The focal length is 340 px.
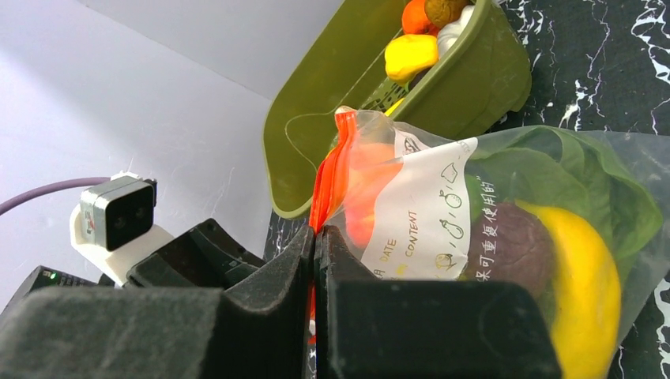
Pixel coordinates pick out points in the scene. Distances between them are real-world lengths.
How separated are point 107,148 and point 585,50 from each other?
796 millimetres

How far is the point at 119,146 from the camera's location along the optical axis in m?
0.688

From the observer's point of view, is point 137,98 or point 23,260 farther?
point 137,98

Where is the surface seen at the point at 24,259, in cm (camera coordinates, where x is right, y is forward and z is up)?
(-52.9, 57.6, -11.3)

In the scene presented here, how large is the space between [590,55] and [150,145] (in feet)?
2.512

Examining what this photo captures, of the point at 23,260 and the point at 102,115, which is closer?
the point at 23,260

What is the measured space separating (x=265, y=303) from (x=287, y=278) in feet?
0.066

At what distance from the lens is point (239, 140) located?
0.854 meters

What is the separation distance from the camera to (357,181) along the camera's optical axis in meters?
0.164

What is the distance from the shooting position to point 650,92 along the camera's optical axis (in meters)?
0.334

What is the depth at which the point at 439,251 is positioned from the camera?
16.9cm

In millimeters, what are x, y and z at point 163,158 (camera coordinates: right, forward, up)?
(-372, 736, 75)

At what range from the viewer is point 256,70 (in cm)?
80.7

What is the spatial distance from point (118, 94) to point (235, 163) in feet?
0.911

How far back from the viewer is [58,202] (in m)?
0.614

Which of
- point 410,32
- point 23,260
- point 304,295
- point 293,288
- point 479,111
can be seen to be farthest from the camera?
point 23,260

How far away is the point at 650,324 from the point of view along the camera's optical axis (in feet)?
0.940
